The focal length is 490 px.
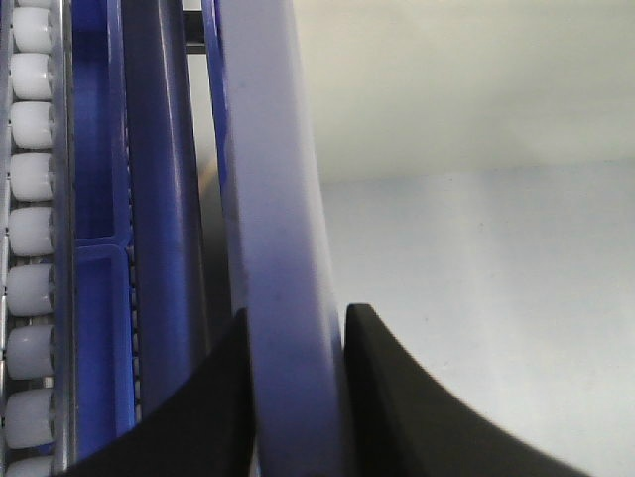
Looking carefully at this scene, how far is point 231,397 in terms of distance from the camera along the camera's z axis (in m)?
0.08

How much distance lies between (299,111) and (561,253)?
300mm

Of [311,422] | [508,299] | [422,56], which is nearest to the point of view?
[311,422]

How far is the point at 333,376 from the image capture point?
90 mm

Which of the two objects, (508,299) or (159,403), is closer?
(159,403)

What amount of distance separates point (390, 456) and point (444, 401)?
0.01m

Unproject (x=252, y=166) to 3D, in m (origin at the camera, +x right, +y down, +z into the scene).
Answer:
(-0.010, -0.010, 0.096)

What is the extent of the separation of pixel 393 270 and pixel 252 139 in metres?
0.24

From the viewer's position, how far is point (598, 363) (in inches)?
12.46

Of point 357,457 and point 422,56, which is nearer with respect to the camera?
point 357,457

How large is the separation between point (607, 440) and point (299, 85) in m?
0.32

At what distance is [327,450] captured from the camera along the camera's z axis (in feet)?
0.28

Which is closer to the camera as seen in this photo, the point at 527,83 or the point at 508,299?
the point at 527,83

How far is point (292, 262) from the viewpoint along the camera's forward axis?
9.2 cm

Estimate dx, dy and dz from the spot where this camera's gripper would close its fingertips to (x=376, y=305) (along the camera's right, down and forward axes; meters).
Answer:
(0.045, 0.026, 0.191)

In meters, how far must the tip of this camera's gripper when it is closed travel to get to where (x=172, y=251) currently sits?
0.17

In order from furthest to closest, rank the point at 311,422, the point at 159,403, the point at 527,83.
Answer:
the point at 527,83 > the point at 159,403 > the point at 311,422

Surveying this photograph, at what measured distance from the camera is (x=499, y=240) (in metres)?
0.33

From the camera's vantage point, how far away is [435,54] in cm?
23.0

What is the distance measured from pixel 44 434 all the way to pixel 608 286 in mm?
360

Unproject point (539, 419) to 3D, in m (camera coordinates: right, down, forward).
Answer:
(0.142, 0.123, 0.301)

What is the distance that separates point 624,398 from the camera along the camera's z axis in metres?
0.31

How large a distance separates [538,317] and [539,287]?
0.065 ft

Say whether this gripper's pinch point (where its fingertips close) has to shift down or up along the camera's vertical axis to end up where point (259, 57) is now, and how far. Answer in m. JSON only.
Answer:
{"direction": "up", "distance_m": 0.062}

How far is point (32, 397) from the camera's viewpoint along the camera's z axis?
27.1 centimetres

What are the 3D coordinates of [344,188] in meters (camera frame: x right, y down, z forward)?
(0.028, -0.020, 0.348)

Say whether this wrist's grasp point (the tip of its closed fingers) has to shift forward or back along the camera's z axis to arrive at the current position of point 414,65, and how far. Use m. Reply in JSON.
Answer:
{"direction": "forward", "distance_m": 0.117}
